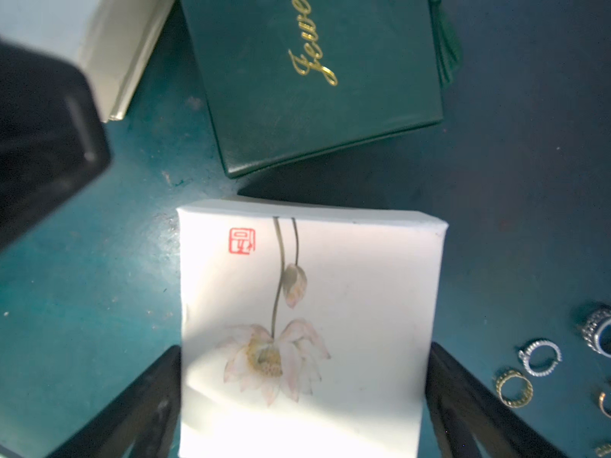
<question>Estimate the camera's range to the spot at pixel column 600, row 209.</question>
<answer>I'd say 13.3 cm.</answer>
<question>What's the range from the camera to the spot at pixel column 214, row 373?</question>
<answer>Somewhere near 8.5 cm.</answer>
<question>How far back from the lens is the spot at pixel column 140, row 270?</question>
<answer>14.6 cm, roughly.</answer>
<question>Depth to the spot at pixel column 115, row 104, please.</question>
<answer>It's roughly 11.7 cm from the lens.</answer>
<question>Camera distance of the spot at pixel column 526, row 369?</question>
<answer>Approximately 15.1 cm.</answer>
<question>The spot at pixel column 178, row 368 is how far from the camera?</question>
<answer>The depth is 8.5 cm.</answer>
<question>What is the true 3D distance from the spot at pixel column 214, row 373 to the spot at pixel column 115, row 104?</question>
<answer>Best guess: 12.0 cm.</answer>
